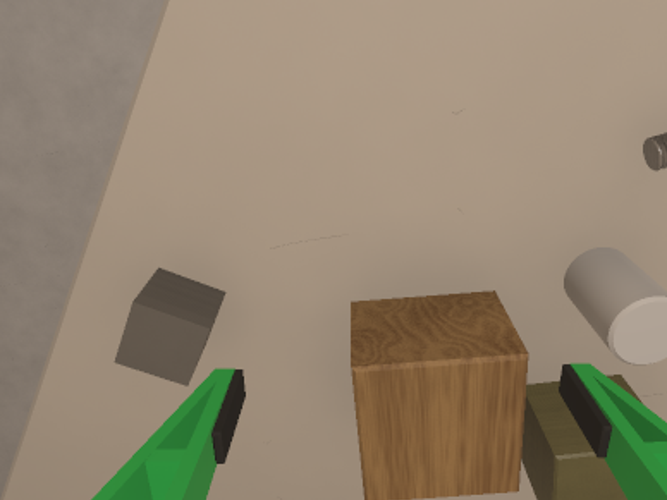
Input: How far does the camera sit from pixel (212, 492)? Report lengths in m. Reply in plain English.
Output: Measured from the camera, pixel (212, 492) is 0.258 meters away.
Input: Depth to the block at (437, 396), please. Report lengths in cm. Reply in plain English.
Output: The camera sees the block at (437, 396) at a depth of 17.4 centimeters.
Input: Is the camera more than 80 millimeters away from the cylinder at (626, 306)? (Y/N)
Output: Y.
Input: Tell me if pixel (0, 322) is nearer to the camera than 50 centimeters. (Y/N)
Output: N.
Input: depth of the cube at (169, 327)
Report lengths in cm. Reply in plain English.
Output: The estimated depth of the cube at (169, 327) from the camera is 18.8 centimeters.
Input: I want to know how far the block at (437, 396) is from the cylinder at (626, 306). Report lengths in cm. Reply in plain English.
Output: The real-world distance between the block at (437, 396) and the cylinder at (626, 306) is approximately 6.7 centimeters.
